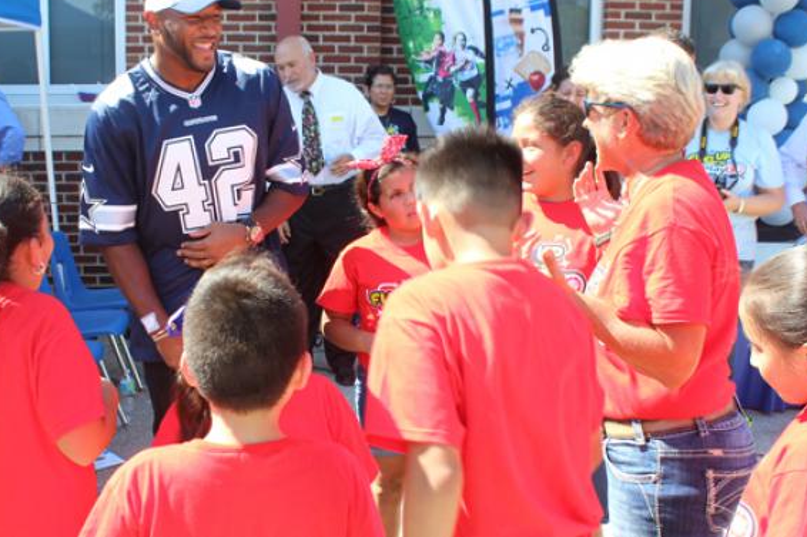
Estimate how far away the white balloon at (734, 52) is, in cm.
703.9
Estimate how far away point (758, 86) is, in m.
6.918
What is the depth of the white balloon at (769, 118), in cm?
674.6
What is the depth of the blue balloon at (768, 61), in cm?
677.3
